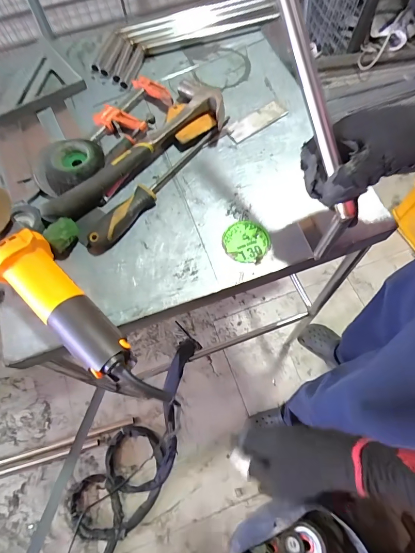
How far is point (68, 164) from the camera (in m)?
0.448
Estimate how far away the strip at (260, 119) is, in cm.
51.8
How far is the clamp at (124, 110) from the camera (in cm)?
51.9
